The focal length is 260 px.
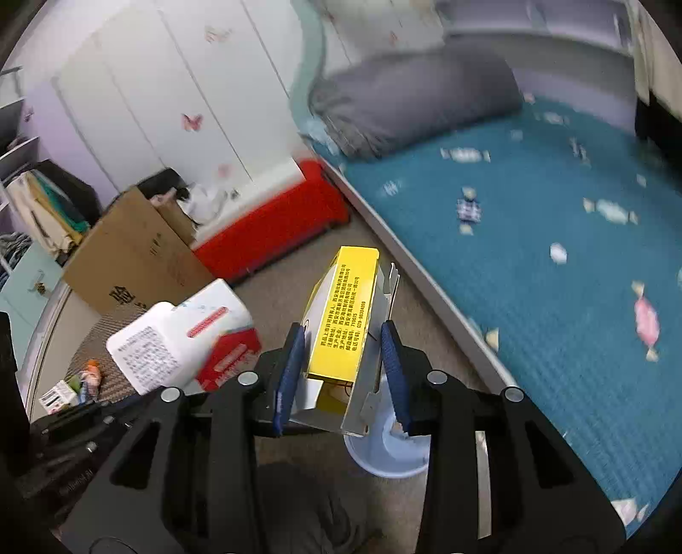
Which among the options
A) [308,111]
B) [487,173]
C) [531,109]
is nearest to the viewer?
[487,173]

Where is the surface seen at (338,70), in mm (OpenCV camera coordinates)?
(-20, -1019, 1124)

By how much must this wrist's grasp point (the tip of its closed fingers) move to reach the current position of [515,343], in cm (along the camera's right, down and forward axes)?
(27.8, 9.3, 21.2)

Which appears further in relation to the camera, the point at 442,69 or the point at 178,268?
the point at 178,268

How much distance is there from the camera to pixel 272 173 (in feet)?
4.443

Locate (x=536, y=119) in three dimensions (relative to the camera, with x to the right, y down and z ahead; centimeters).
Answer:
(82.8, -61.3, 76.1)

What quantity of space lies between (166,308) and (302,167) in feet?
4.274

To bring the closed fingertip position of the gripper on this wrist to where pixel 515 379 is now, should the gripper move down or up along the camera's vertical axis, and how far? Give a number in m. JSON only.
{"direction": "down", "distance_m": 0.148}

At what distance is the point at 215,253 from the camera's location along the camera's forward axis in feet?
4.041

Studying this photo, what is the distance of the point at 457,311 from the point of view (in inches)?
17.96

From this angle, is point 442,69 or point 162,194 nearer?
point 442,69

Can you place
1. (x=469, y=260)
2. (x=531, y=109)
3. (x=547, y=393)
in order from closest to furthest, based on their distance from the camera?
(x=547, y=393), (x=469, y=260), (x=531, y=109)

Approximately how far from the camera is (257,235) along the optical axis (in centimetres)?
126.0

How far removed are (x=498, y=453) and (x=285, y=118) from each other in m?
1.544

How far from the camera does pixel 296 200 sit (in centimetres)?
122.8

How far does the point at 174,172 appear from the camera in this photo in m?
1.164

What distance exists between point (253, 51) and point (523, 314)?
1550mm

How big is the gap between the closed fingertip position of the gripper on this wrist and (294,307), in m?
1.089

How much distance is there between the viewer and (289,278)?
1.331m

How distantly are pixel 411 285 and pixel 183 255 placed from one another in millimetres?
1024

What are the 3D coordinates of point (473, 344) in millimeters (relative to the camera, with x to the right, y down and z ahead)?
(245, 152, 431)

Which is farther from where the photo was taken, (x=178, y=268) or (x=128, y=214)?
(x=178, y=268)

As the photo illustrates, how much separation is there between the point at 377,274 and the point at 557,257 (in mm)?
491

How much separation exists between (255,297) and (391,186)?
3.041 feet

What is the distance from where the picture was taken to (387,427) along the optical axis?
67.4 centimetres

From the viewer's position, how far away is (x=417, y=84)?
771mm

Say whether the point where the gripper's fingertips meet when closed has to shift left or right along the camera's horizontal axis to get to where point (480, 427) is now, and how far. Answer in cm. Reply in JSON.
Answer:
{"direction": "right", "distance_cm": 4.2}
